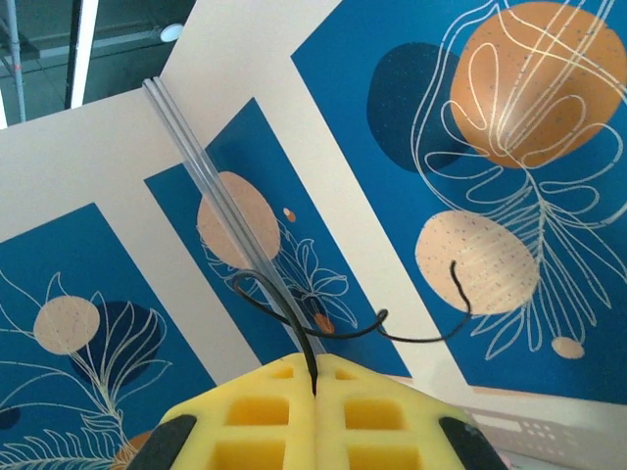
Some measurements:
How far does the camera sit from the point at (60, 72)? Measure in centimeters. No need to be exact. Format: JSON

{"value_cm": 281}

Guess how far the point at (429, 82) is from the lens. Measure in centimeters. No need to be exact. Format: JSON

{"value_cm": 45}

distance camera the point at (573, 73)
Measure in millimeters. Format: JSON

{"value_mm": 356}

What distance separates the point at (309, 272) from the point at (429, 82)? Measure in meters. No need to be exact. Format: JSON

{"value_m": 0.48}

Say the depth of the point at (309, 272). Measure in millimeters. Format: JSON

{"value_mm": 826}

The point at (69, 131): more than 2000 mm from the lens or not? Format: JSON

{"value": false}

